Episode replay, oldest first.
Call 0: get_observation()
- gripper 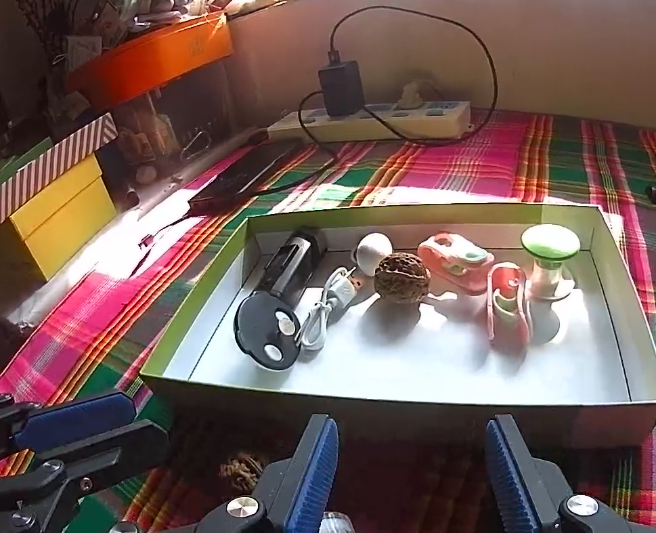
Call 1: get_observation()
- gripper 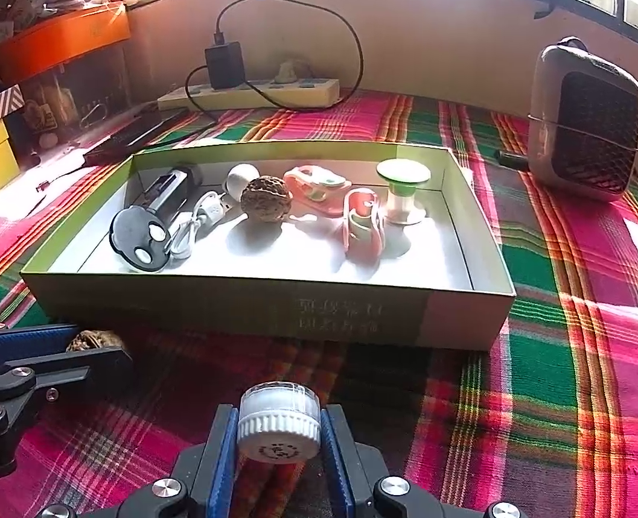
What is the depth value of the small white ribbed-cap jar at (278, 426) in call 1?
The camera is 0.100 m from the small white ribbed-cap jar at (278, 426) in call 1.

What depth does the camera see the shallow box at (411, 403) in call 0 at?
It's roughly 0.146 m from the lens.

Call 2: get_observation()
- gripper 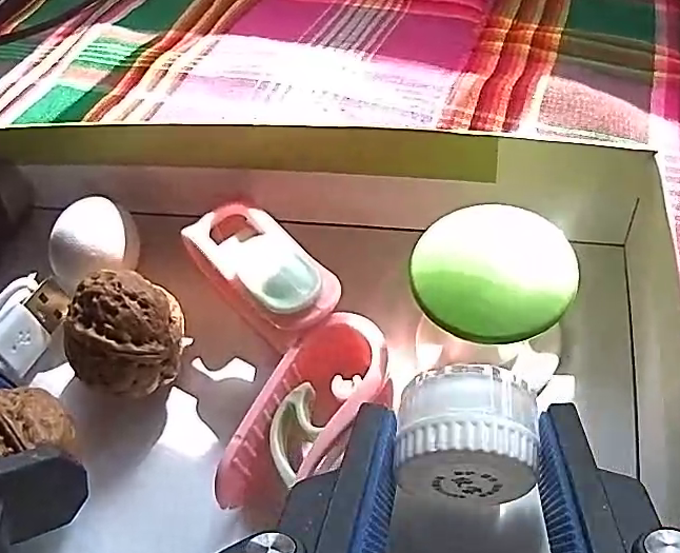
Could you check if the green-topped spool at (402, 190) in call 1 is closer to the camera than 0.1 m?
no

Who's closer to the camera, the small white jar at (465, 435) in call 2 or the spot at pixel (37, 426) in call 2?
I'd say the small white jar at (465, 435) in call 2.

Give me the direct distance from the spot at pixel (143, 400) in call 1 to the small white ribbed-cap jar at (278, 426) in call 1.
approx 0.076 m

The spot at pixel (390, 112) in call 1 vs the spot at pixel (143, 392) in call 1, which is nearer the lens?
The spot at pixel (143, 392) in call 1 is closer.

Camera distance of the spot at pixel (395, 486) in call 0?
The depth is 0.154 m.

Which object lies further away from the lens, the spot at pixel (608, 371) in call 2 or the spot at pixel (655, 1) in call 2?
The spot at pixel (655, 1) in call 2 sits farther back.

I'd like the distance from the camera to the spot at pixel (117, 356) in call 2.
The spot at pixel (117, 356) in call 2 sits about 0.138 m away.

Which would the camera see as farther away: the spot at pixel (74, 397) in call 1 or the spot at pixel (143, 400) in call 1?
The spot at pixel (143, 400) in call 1 is further away.

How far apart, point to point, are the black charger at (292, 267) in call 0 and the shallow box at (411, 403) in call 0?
0.137 m

